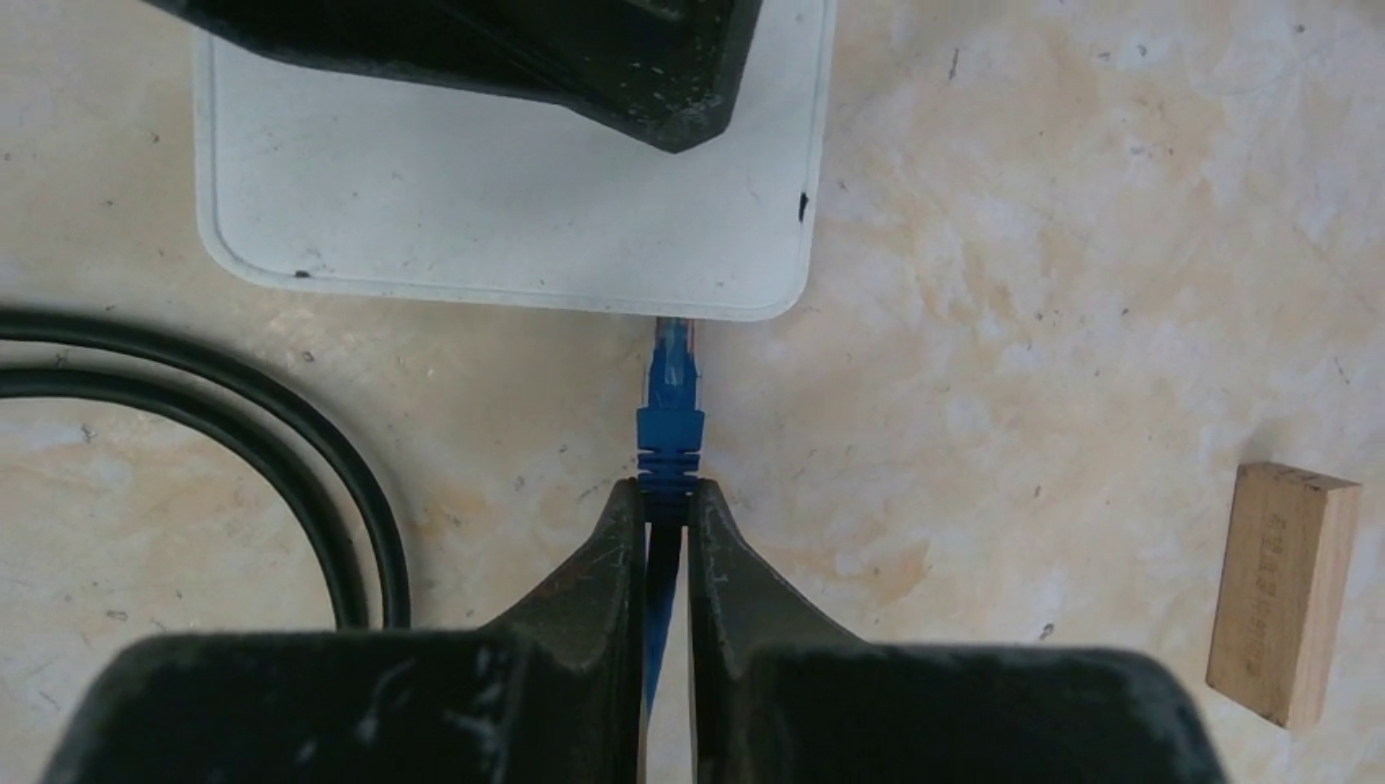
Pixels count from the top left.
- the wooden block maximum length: 7.6 cm
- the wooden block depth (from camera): 20.3 cm
